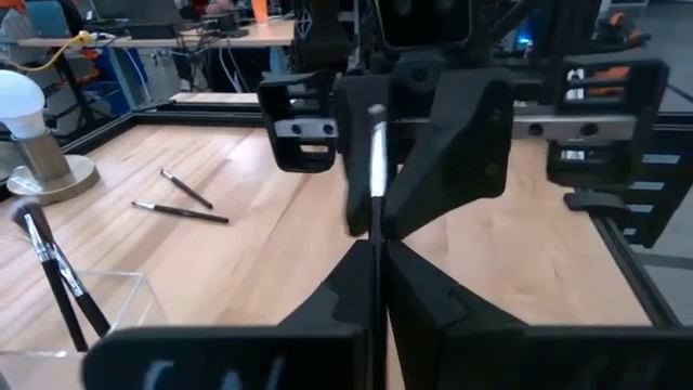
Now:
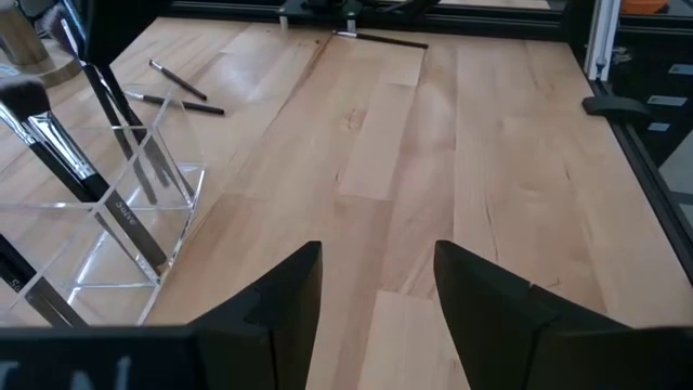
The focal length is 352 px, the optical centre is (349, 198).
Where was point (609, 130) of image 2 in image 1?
[590, 224]
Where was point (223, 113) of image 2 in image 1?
[227, 221]
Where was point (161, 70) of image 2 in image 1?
[171, 179]
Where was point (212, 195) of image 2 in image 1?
[215, 311]
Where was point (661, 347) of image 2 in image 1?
on the gripper
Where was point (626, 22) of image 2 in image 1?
hidden
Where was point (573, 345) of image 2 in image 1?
on the gripper
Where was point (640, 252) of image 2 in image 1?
hidden
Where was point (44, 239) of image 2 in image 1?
[46, 367]
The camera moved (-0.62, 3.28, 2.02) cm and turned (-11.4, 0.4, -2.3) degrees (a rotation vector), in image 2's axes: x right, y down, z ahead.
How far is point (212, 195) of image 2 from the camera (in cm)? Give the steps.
In image 1: (215, 311)
Lens distortion: small
With the camera's turn undone = (215, 311) rotated by (11.4, -0.4, 2.3) degrees = (215, 232)
Parallax in y = 232 - 195 = 37 px
Pixels from centre = 232 - 198 = 34 px
Depth = (focal length × move down - pixels from centre × move ahead) / parallax = (352 × 3.28 - 34 × 2.02) / 37 = (1154.56 - 68.68) / 37 = 1085.88 / 37 = 29.3 cm
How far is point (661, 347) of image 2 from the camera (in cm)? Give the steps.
In image 1: it moves with the camera, so can't triangulate
Depth by eye ≈ 3.8 cm
